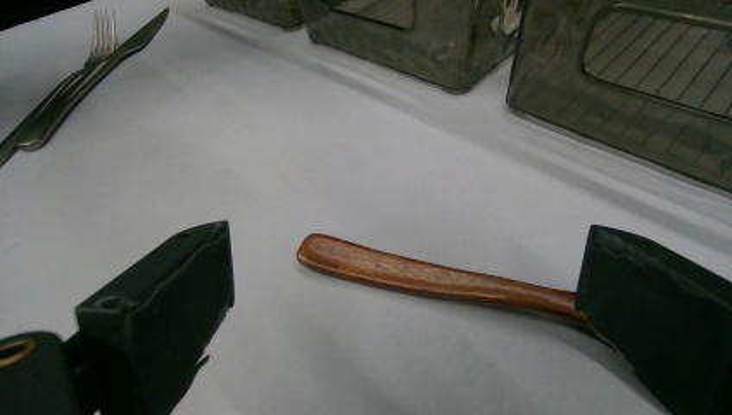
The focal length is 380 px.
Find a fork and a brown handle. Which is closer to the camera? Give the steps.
Fork: at (28, 137), depth ≈ 25.2 cm
Brown handle: at (334, 256), depth ≈ 15.4 cm
Comparison: 15.4 < 25.2
Closer: brown handle
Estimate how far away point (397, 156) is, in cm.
19.8
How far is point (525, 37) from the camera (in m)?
0.177
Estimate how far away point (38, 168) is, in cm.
23.7
